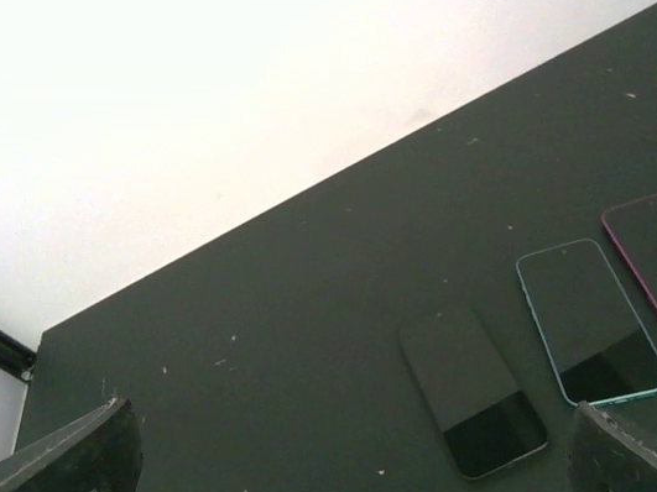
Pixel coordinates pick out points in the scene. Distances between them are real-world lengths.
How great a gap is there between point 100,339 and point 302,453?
0.342 meters

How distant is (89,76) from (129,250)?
22.0cm

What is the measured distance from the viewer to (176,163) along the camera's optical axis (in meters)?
0.584

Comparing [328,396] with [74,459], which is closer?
[74,459]

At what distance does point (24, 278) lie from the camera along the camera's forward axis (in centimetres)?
61.8

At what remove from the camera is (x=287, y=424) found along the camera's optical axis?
420mm

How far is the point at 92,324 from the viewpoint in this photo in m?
0.637

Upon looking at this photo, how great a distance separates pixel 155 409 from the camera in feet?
1.616

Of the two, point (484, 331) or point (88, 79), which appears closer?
point (484, 331)

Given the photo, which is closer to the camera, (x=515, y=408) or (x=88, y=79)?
(x=515, y=408)

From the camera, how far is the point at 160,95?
21.05 inches

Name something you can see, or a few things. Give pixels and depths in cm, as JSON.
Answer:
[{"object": "black phone", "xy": [474, 391], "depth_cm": 37.0}]

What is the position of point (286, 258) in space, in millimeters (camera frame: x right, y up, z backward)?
(-49, -16, -571)

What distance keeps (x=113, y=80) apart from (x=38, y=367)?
0.370m

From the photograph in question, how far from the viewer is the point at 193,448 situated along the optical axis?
0.443 meters

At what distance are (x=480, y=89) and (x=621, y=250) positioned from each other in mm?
322

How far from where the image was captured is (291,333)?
1.608 ft

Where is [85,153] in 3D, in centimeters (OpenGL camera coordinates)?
(-26.7, 10.1, -55.0)
